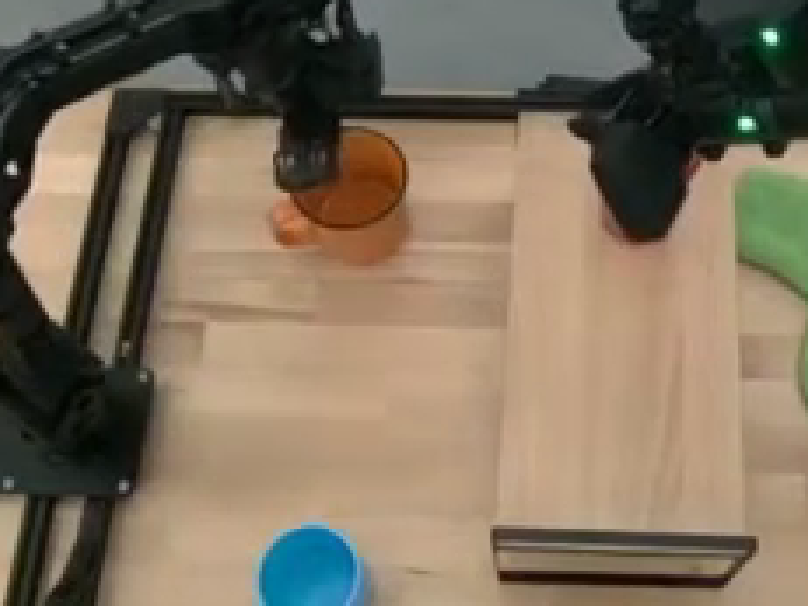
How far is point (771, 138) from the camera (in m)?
0.631
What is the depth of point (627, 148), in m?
0.614
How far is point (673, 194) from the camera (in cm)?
63.8
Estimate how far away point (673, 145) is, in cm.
64.7
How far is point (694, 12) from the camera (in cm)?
61.6
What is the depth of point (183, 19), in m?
0.797
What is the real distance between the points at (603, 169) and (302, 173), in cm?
43.2
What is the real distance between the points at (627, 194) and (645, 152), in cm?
2.5
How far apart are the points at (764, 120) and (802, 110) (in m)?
0.025
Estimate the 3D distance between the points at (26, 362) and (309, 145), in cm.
29.0
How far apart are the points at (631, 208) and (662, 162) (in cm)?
3.2
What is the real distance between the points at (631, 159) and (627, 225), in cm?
4.5
